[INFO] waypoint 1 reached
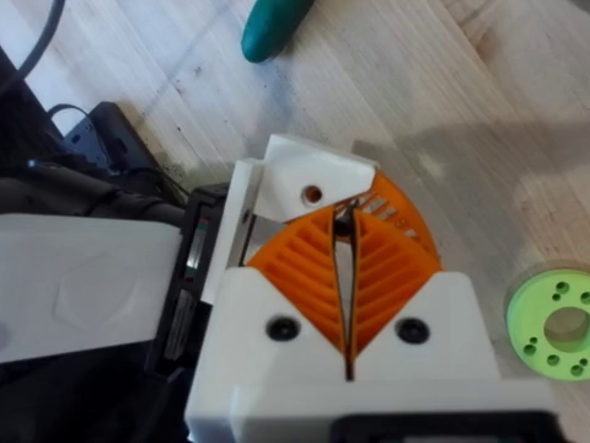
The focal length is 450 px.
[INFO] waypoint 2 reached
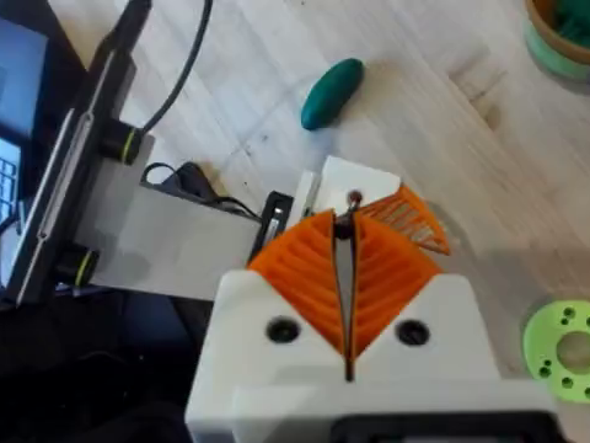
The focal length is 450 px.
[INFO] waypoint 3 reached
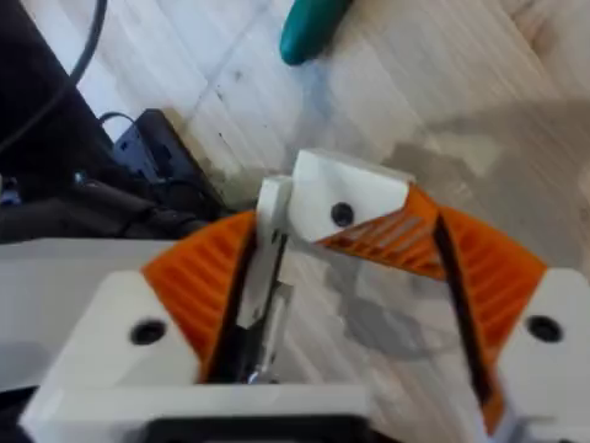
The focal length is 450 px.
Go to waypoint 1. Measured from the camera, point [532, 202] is 0.342 metres away.
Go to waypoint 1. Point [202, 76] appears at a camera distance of 0.415 metres.
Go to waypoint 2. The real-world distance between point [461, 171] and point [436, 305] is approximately 0.345 metres.
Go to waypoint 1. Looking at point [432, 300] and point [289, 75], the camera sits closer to point [432, 300].
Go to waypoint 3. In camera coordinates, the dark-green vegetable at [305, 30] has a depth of 0.344 metres.
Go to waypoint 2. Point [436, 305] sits 0.121 metres from the camera.
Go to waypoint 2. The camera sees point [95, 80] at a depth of 0.212 metres.
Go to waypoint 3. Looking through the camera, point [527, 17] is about 0.299 metres away.
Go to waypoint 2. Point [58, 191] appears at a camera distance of 0.212 metres.
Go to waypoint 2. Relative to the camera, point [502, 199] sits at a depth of 0.418 metres.
